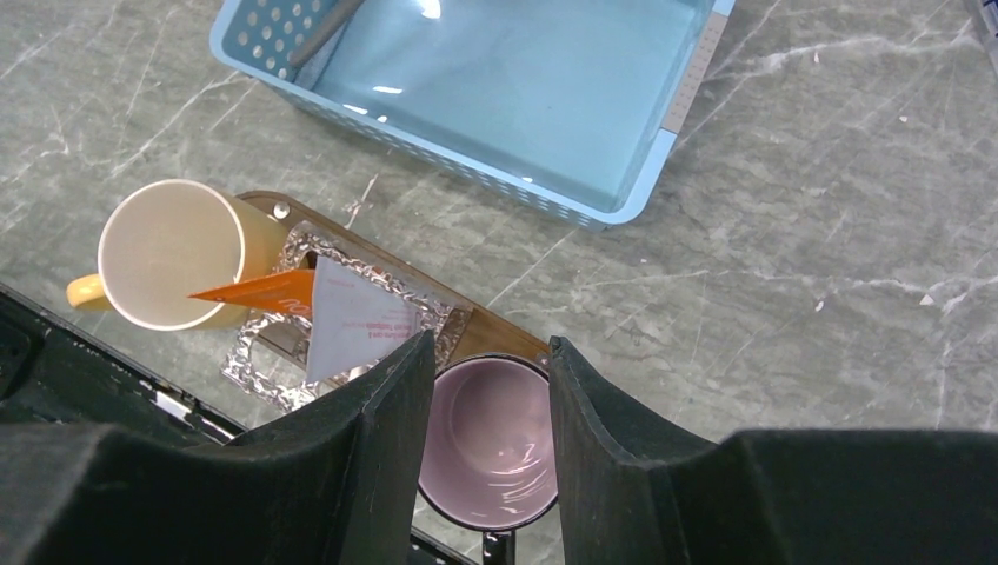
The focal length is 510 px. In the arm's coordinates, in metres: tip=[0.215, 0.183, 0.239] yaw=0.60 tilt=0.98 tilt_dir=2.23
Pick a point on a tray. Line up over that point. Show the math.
Tray: pixel (506, 333)
Spot straight below the gripper: (528, 340)
Error right in the image ≈ -0.015 m
Error up in the image ≈ 0.004 m
Image right, in the arm's axes = (cos(yaw), sin(yaw)) = (cos(0.60), sin(0.60)) = (0.825, 0.565)
Image up, in the arm's axes = (-sin(yaw), cos(yaw)) = (-0.565, 0.825)
Move = error right × image right + error up × image up = -0.015 × (0.825, 0.565) + 0.004 × (-0.565, 0.825) = (-0.015, -0.005) m
Target = tip + move = (0.215, 0.183) + (-0.015, -0.005) = (0.200, 0.178) m
Length of the move = √((-0.015)² + (-0.005)²) = 0.016 m
Lined up before moving (within 0.02 m)? 0.016 < 0.02, so yes
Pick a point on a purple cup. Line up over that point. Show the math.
Purple cup: pixel (487, 441)
Spot straight below the gripper: (528, 340)
Error right in the image ≈ -0.028 m
Error up in the image ≈ -0.067 m
Image right, in the arm's axes = (cos(yaw), sin(yaw)) = (cos(0.60), sin(0.60)) = (0.825, 0.565)
Image up, in the arm's axes = (-sin(yaw), cos(yaw)) = (-0.565, 0.825)
Move = error right × image right + error up × image up = -0.028 × (0.825, 0.565) + (-0.067) × (-0.565, 0.825) = (0.015, -0.071) m
Target = tip + move = (0.215, 0.183) + (0.015, -0.071) = (0.230, 0.112) m
Length of the move = √(0.015² + (-0.071)²) = 0.073 m
Lined up before moving (within 0.02 m)? 0.073 ≥ 0.02, so no
